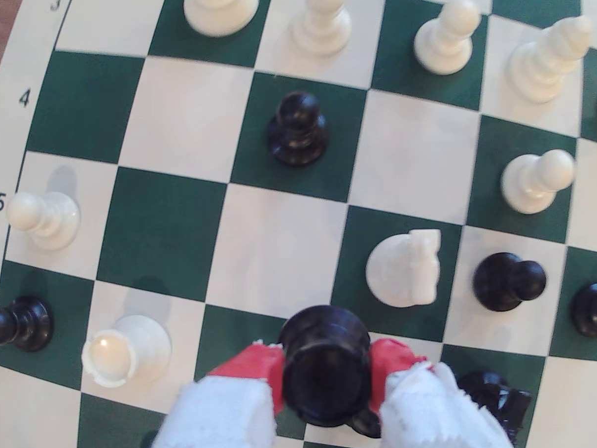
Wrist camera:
What's the camera depth reading for the point at (505, 360)? -> 183 millimeters
Any idea how far the point at (557, 38) is from the point at (150, 222)? -> 139 millimeters
Give me the depth of the white knight @ (404, 270). -> 161 millimeters
